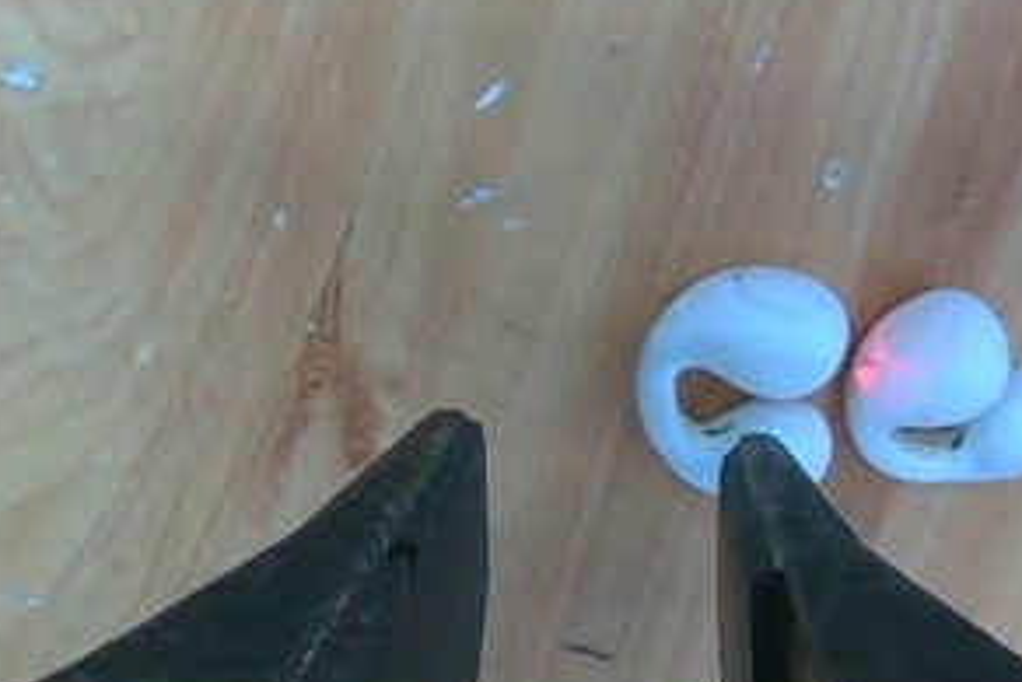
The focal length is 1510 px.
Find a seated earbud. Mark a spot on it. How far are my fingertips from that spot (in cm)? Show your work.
Where the fingertips would meet: pixel (596, 460), depth ≈ 14.9 cm
Seated earbud: pixel (750, 323), depth ≈ 16.8 cm
Ahead = object depth - fingertip depth = 16.8 - 14.9 = 1.9 cm
Right of the fingertips ≈ 1.6 cm
Down from the fingertips ≈ -1.3 cm
Straight-line distance = sqrt(ahead^2 + right^2 + down^2) = sqrt(1.9^2 + 1.6^2 + (-1.3)^2) = 2.8 cm
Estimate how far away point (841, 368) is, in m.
0.179
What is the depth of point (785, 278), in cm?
17.0
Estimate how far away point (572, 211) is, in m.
0.163
